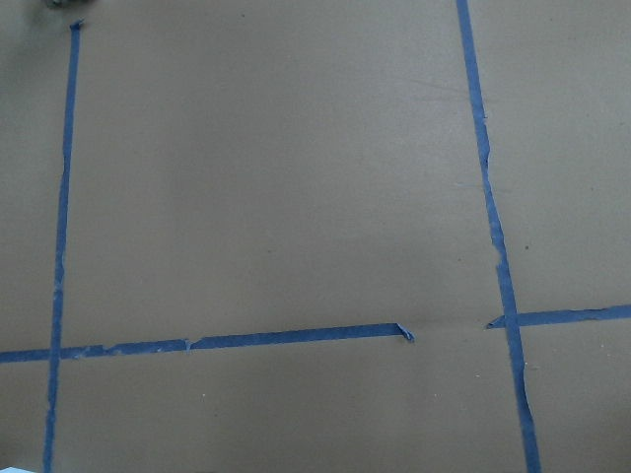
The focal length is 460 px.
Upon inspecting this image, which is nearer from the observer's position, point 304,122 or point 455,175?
point 455,175

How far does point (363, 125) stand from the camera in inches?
16.48

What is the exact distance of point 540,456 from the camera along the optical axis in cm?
33.8

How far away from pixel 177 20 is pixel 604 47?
411mm

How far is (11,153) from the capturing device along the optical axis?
46.7cm

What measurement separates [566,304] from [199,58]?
40.5cm

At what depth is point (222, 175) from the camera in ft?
1.403

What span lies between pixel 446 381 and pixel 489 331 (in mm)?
53

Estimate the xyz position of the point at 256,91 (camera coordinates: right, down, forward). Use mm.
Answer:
(-58, -140, 443)

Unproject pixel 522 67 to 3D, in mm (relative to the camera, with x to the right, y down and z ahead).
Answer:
(185, -151, 410)

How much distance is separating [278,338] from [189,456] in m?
0.119

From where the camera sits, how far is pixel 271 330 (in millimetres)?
388

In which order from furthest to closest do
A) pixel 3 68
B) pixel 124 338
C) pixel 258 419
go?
pixel 3 68, pixel 124 338, pixel 258 419

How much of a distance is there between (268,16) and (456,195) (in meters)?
0.262

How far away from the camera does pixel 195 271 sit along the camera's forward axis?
1.344ft

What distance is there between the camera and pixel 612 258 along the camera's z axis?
1.189 feet

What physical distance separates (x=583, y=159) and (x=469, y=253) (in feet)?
0.413

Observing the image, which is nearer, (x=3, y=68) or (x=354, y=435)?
(x=354, y=435)

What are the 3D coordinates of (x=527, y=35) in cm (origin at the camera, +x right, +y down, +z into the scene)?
(19.3, -18.2, 41.6)

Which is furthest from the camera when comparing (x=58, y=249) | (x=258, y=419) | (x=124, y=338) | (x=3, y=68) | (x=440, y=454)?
(x=3, y=68)

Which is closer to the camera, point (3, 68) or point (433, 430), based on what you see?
point (433, 430)

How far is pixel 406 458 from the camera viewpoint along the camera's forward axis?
1.151 ft

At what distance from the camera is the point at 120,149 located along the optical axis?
1.475ft
